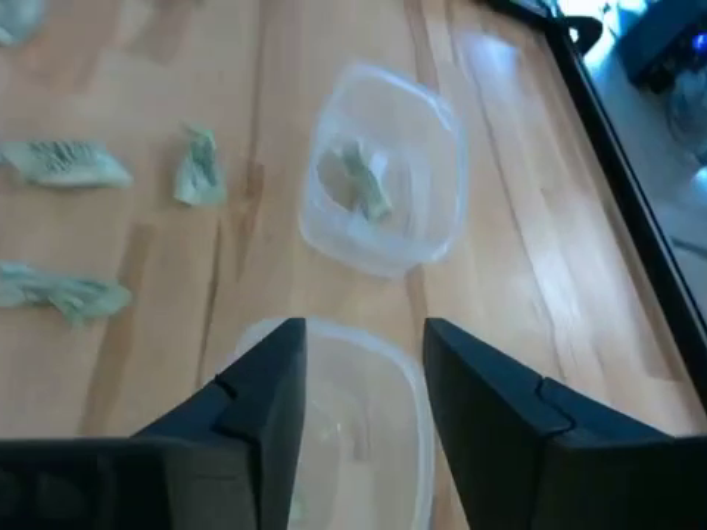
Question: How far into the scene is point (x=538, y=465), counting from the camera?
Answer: 6.2 centimetres

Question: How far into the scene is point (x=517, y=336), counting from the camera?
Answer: 31.6 centimetres

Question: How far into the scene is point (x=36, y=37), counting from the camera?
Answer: 27.3 centimetres

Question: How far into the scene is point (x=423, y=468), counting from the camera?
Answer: 24.1 centimetres

